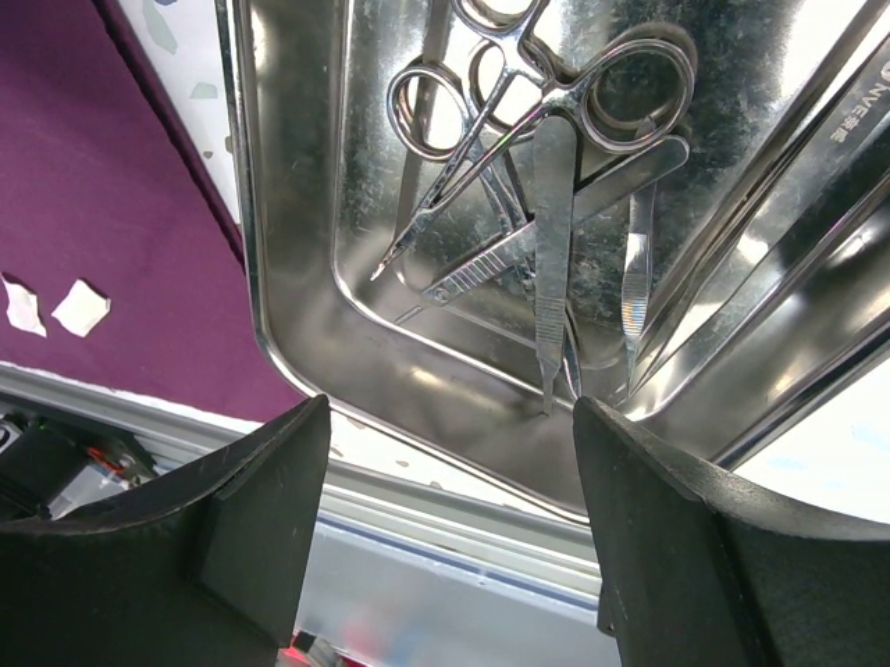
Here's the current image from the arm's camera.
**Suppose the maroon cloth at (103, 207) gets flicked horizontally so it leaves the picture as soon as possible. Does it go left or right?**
left

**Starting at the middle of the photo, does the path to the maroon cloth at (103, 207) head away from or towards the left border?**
towards

